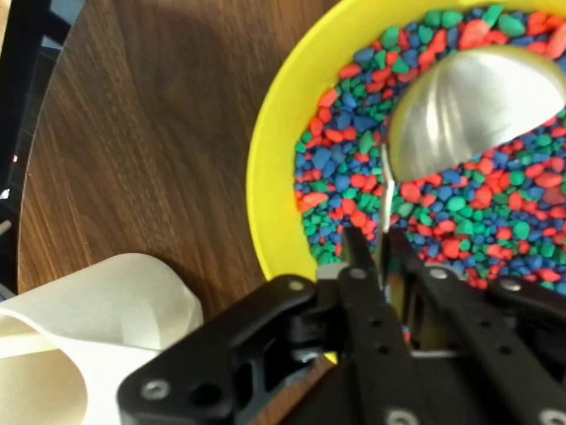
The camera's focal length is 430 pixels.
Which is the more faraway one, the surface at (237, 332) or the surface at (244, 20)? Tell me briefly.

It would be the surface at (244, 20).

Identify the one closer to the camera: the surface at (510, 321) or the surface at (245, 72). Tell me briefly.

Should be the surface at (510, 321).

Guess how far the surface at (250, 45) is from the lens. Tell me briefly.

About 24.6 centimeters from the camera.

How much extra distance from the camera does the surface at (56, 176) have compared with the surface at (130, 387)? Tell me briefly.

The surface at (56, 176) is 22.6 centimeters farther back.

